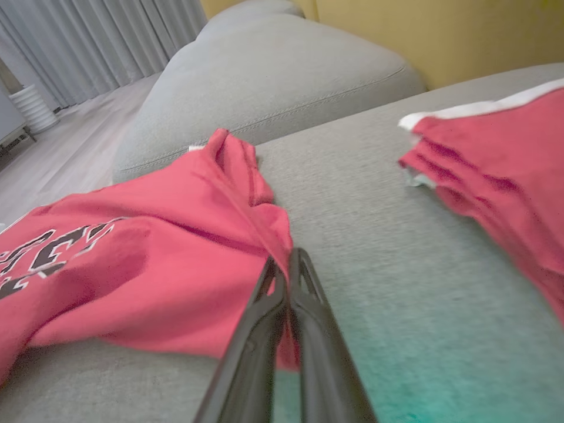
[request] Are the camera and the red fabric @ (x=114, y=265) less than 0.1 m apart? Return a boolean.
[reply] False
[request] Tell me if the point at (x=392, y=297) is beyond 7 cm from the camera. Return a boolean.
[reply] True
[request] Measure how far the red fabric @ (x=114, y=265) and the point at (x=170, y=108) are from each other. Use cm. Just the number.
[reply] 45.5
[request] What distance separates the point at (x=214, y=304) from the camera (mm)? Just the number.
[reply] 121
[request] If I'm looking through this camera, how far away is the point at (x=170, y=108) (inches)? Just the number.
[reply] 21.1
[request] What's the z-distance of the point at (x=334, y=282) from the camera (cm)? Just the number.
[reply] 13.2
